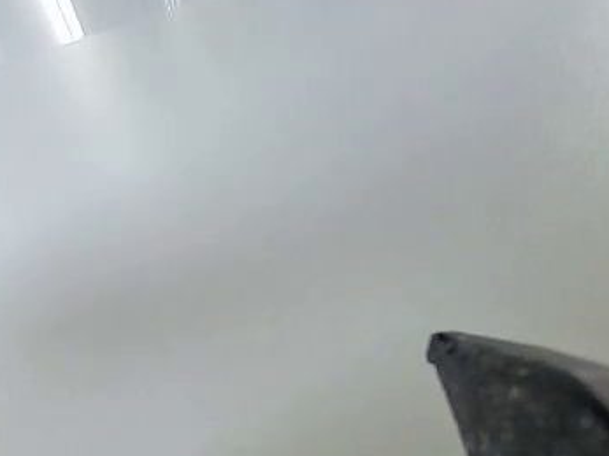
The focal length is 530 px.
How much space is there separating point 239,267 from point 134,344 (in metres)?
0.053

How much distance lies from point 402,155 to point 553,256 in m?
0.083

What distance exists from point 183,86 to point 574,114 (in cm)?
21.2

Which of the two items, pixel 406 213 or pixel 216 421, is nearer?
pixel 216 421

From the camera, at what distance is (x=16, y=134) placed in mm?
340

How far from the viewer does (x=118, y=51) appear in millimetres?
418

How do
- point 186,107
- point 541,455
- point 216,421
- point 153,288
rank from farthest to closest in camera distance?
point 186,107
point 153,288
point 216,421
point 541,455

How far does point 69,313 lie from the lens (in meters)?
0.204

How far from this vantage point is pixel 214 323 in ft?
0.627

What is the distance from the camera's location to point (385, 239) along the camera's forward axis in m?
0.216

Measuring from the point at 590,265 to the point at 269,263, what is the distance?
105mm

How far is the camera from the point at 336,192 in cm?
24.4

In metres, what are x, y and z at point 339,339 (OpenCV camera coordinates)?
(0.012, 0.037, 0.180)

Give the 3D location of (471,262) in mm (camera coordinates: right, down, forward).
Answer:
(57, 13, 201)

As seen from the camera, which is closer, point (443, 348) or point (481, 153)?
point (443, 348)

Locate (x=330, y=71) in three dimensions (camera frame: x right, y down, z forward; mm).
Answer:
(12, -87, 331)

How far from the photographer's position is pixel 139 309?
201 millimetres

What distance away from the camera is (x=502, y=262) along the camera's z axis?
0.199 meters

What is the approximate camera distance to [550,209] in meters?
0.217

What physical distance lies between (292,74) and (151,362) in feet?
0.693

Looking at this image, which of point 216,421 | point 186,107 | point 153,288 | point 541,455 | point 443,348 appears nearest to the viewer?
point 541,455

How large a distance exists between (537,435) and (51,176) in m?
0.285
